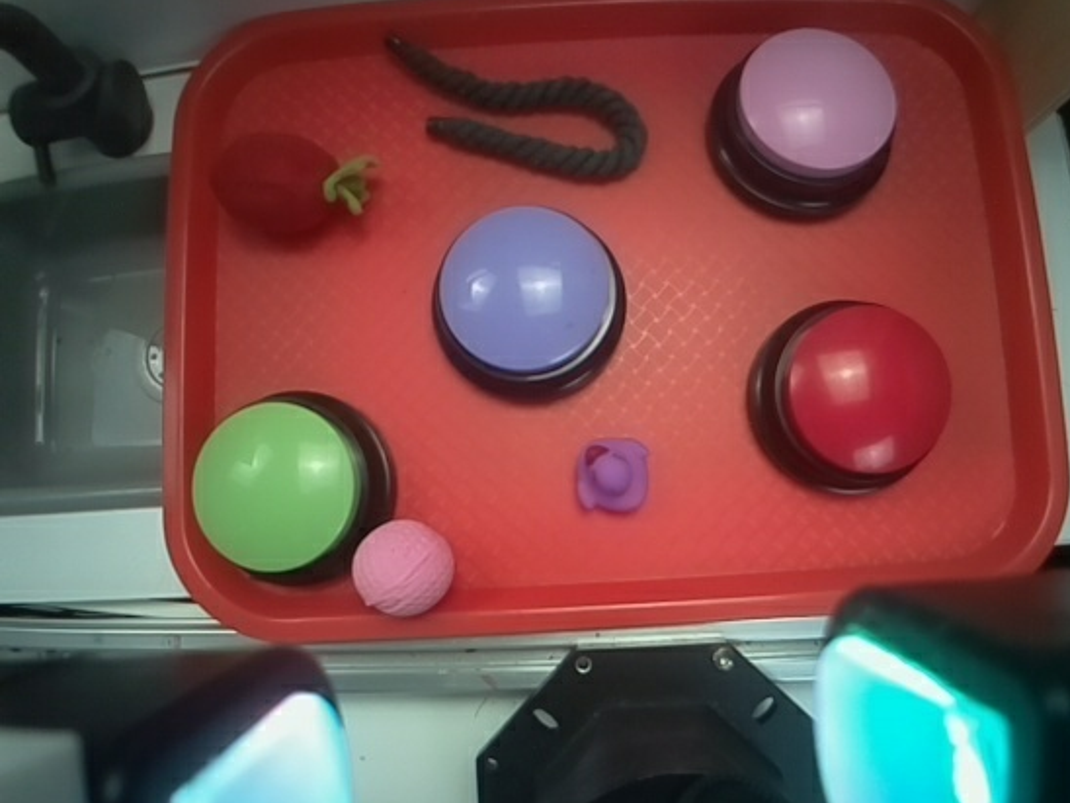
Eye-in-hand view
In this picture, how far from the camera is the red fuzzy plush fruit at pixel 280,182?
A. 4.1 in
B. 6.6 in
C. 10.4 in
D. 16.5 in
C. 10.4 in
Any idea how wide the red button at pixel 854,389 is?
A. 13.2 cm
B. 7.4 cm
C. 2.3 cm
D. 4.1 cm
B. 7.4 cm
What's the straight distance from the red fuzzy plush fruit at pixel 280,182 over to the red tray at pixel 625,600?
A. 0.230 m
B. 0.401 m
A. 0.230 m
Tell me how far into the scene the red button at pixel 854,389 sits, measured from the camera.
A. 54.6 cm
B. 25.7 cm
B. 25.7 cm
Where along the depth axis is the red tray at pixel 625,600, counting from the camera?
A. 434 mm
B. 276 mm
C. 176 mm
B. 276 mm
